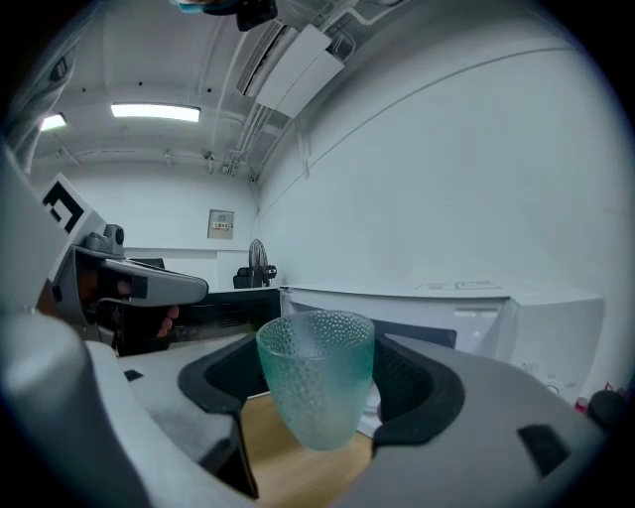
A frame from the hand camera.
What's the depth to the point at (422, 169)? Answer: 62.9 centimeters.
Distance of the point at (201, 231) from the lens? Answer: 216.8 centimeters.
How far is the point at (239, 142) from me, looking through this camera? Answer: 182.5 centimeters.
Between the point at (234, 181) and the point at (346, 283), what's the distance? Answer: 288.0 centimeters.
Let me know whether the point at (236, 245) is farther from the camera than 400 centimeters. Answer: Nope.
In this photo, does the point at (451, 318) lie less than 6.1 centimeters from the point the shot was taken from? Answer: Nope.
